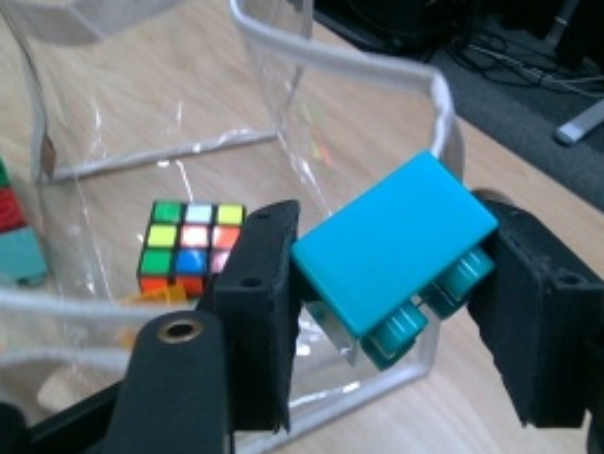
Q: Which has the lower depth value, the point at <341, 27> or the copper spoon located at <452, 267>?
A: not in view
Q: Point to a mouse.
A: can't see any mouse
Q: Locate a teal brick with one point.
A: <391, 243>
